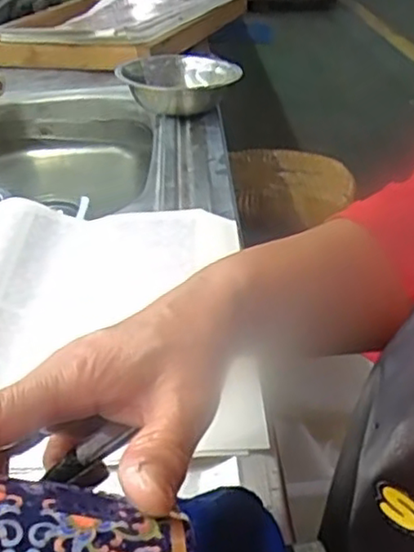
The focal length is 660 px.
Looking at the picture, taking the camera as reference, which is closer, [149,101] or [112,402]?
[112,402]

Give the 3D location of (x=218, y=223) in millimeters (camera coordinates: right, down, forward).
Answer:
(10, -47, 584)

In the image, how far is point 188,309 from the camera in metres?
0.284

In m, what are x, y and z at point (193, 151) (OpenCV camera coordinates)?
(-0.015, -0.143, 0.741)

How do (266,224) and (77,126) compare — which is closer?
(77,126)

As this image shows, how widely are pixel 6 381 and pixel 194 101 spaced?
1.579ft

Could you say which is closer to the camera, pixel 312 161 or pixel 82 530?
pixel 82 530

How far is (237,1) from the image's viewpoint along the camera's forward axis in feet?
4.281

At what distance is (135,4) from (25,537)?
4.575ft

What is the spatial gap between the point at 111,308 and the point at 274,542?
272 millimetres

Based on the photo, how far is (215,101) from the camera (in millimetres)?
804

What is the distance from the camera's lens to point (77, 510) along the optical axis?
0.697ft

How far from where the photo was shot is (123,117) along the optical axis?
0.958m

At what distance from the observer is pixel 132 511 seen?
0.219 meters

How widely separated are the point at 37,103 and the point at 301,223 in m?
0.481

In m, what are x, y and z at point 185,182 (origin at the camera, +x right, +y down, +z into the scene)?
(-0.022, -0.097, 0.673)

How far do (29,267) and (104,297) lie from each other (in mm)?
65

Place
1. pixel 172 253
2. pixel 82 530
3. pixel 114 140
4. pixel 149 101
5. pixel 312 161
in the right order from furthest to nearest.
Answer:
pixel 312 161 → pixel 114 140 → pixel 149 101 → pixel 172 253 → pixel 82 530

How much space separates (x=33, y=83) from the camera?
1.019 metres

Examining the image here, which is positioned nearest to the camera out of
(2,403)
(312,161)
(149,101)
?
(2,403)

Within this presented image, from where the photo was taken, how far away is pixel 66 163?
34.85 inches

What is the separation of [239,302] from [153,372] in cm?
5.6

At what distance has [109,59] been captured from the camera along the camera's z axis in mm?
1078
